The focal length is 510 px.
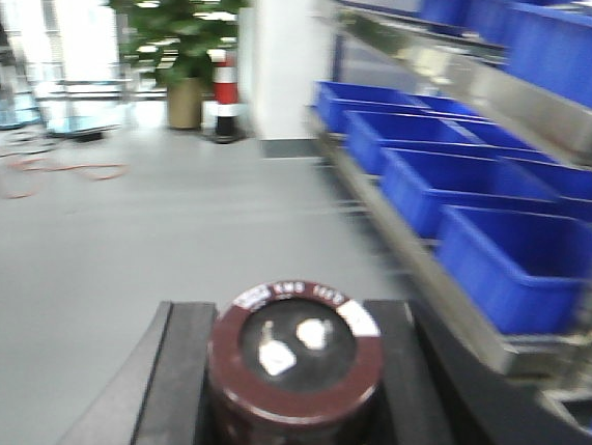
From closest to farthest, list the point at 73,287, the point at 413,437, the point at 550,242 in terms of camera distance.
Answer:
the point at 413,437
the point at 550,242
the point at 73,287

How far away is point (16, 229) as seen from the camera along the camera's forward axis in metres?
2.097

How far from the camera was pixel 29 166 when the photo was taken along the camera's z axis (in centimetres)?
257.0

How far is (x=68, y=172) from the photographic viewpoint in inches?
99.60

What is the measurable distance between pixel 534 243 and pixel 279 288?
146.8cm

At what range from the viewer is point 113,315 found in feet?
5.585

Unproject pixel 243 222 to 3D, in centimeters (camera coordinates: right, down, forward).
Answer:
(-22.7, 0.0, 221.0)

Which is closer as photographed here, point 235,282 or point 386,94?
point 235,282

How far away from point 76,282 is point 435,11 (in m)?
1.740

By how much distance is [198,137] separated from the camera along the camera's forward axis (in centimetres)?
297.0

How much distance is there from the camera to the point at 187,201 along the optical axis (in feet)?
7.696

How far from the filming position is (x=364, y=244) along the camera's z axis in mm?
2106

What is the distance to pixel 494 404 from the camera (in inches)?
3.36

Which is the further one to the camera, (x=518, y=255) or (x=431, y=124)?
(x=431, y=124)

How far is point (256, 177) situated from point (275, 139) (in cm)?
30.4

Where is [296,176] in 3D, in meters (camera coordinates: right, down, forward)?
(0.001, -0.231, 2.585)

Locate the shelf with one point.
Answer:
(448, 295)

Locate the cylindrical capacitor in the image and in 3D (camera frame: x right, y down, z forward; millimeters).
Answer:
(297,351), at (0, 25, 101)

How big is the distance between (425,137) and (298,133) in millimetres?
838
